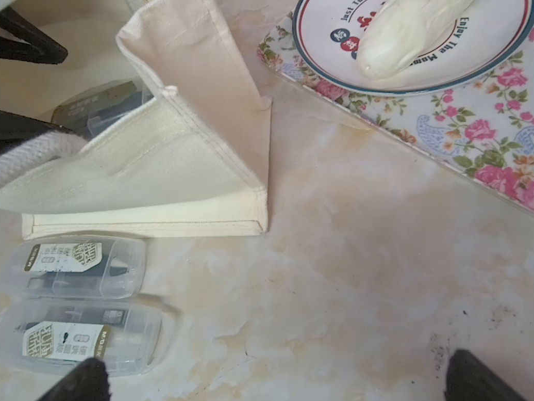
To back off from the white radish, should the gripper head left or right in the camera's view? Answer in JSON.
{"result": "left"}

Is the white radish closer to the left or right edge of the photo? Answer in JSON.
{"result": "right"}

